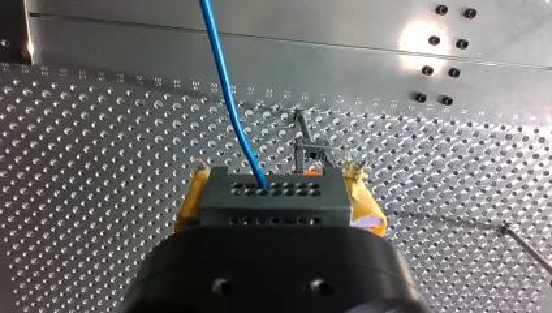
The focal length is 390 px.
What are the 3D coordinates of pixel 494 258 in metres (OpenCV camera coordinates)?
(0.289, 0.129, 0.517)

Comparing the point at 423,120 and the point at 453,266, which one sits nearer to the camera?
the point at 423,120

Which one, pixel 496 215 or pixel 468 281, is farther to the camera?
pixel 468 281

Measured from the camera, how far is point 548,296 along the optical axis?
0.543 metres

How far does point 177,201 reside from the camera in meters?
0.478

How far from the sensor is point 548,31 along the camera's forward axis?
1.346 feet

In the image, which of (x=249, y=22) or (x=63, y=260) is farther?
(x=63, y=260)

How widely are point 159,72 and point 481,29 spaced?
341 millimetres

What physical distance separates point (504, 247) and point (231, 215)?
520mm

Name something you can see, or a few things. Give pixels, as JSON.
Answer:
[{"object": "connector", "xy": [270, 196]}]

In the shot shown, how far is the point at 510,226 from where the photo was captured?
499 millimetres

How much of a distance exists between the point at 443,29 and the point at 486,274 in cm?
33.2

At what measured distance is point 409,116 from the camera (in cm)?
44.3

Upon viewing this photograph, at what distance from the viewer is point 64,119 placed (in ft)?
1.427

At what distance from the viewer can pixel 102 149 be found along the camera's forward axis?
1.475 feet

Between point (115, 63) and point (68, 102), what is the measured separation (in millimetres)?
71

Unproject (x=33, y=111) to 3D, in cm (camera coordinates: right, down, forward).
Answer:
(-26.6, -5.5, 43.1)

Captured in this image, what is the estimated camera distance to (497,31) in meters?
0.410
